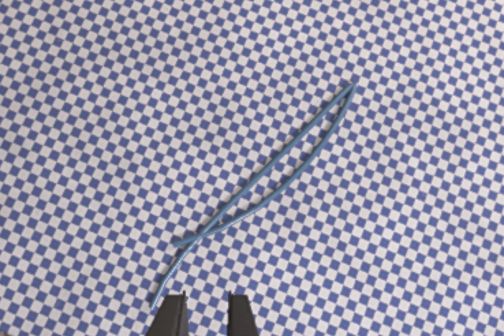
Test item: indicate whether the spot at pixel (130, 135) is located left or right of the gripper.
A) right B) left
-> B) left
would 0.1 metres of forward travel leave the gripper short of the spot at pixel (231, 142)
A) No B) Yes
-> B) Yes
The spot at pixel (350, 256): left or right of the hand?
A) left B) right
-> B) right
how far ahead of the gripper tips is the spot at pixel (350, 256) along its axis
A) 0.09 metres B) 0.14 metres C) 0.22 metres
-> C) 0.22 metres
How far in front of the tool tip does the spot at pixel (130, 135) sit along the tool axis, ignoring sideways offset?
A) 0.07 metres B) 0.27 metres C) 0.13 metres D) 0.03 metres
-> B) 0.27 metres
